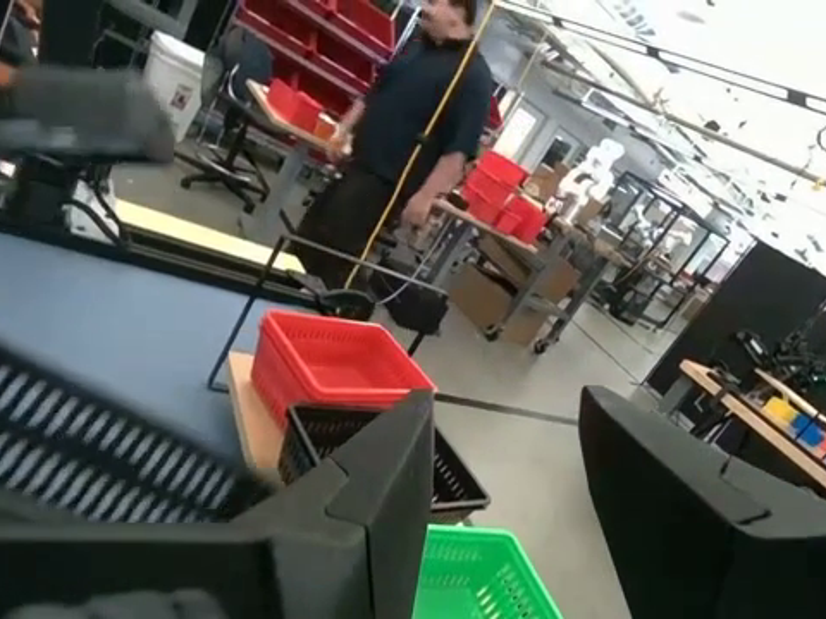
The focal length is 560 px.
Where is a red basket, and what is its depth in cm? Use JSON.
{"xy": [329, 360], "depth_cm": 55.2}
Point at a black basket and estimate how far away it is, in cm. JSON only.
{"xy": [324, 427], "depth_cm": 43.7}
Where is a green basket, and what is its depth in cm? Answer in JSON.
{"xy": [477, 578], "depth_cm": 42.7}
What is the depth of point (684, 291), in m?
4.927
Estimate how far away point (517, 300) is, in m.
3.648
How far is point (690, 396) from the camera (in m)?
2.792
